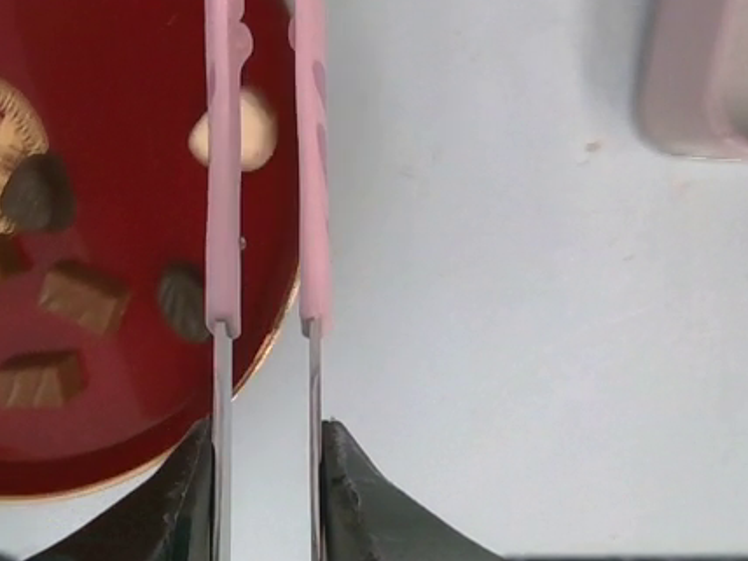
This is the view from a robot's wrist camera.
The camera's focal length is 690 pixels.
> To head to the brown chocolate located at (81, 292), should the red plate located at (84, 16) move down or up in the image?
down
> Is the brown chocolate located at (81, 292) skinnier than 0.01 metres? Answer yes or no.
no
> Keeping the camera still, which direction would the brown chocolate located at (81, 292) have to move to be centred left-to-right in the image? Answer left or right.
right
